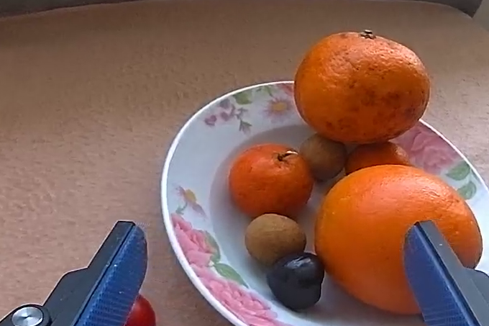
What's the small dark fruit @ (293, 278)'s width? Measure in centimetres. 2.3
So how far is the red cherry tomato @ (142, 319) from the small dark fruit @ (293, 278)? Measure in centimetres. 6.4
